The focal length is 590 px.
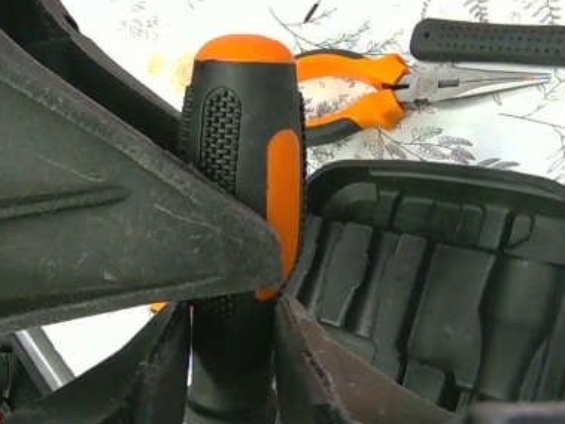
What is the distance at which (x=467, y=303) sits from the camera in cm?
26.6

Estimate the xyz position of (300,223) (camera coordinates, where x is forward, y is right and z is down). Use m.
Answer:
(0.131, 0.004, 0.003)

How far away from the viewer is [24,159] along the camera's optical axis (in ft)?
0.368

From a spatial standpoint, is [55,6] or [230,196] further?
[55,6]

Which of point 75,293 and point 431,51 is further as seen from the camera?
point 431,51

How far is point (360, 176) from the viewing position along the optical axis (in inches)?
11.96

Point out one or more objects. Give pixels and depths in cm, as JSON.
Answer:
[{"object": "black-handled hammer", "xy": [528, 42], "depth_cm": 28.7}]

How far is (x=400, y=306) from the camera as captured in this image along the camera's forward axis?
0.271m

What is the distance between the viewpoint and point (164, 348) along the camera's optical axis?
104 mm

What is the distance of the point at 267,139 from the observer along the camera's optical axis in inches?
4.76

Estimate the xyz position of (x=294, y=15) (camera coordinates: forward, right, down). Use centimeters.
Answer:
(39.6, 0.7, -13.0)

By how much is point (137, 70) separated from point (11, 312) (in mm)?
391

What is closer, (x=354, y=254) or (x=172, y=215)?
(x=172, y=215)

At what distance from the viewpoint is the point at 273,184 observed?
0.405 ft

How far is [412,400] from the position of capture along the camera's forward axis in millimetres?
78

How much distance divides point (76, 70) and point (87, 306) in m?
0.065

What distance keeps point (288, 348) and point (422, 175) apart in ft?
0.627

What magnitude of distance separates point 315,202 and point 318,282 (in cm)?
4.4
